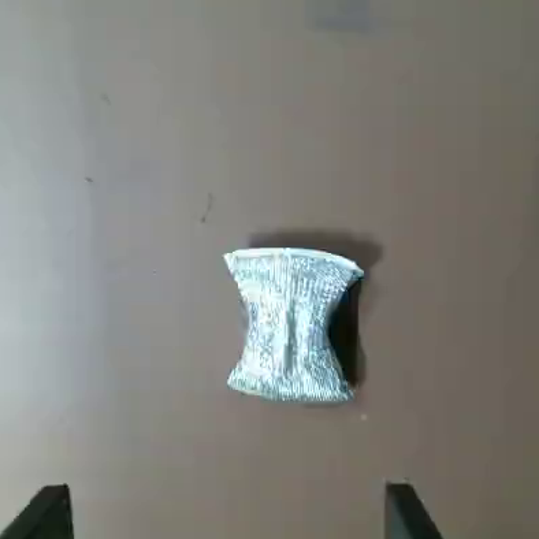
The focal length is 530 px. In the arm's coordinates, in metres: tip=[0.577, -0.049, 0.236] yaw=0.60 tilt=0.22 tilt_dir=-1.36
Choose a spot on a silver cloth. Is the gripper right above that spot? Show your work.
Silver cloth: pixel (292, 289)
Spot straight below the gripper: (276, 286)
Gap right in the image: about 0.011 m
Gap up in the image: about -0.002 m
Image right, in the arm's axes = (cos(yaw), sin(yaw)) = (cos(0.60), sin(0.60)) = (0.825, 0.565)
Image up, in the arm's axes = (-sin(yaw), cos(yaw)) = (-0.565, 0.825)
Move = gap right * image right + gap up * image up = 0.011 * (0.825, 0.565) + (-0.002) * (-0.565, 0.825) = (0.010, 0.005) m
New position = tip + move = (0.577, -0.049) + (0.010, 0.005) = (0.587, -0.044) m
Distance to move = sqrt(0.010^2 + 0.005^2) = 0.011 m
Lined up (within 0.02 m)? 0.011 < 0.02, so yes
